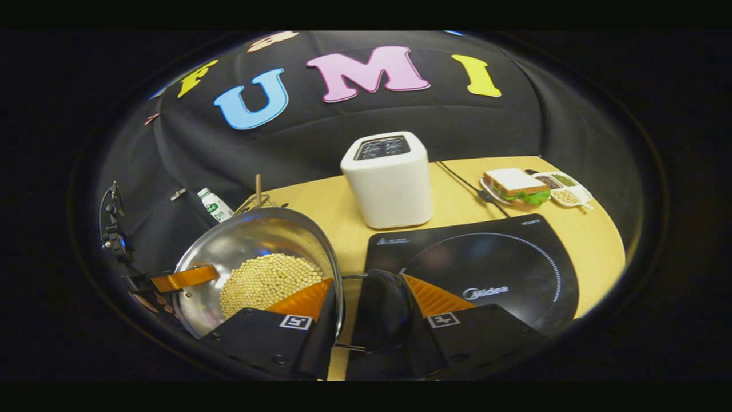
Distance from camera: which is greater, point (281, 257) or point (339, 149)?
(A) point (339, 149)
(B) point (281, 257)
(A) point (339, 149)
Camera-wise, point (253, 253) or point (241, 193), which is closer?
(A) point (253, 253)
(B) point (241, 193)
(A) point (253, 253)
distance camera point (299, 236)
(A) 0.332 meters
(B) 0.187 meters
(B) 0.187 meters
